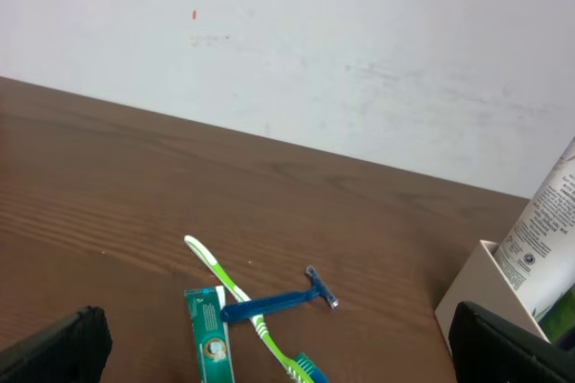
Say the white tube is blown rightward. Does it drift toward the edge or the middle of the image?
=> the edge
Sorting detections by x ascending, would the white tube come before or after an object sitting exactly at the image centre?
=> after
